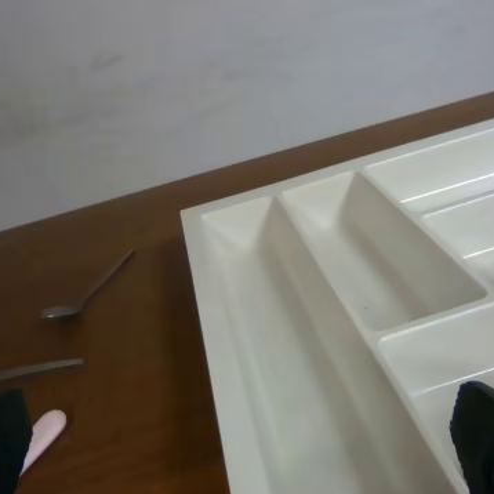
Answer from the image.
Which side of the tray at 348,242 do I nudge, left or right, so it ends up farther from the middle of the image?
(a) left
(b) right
a
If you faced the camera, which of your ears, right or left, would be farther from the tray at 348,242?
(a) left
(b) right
b
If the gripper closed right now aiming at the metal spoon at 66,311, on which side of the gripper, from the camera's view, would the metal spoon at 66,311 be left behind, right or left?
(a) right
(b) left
b
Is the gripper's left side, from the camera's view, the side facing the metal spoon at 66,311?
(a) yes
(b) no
a
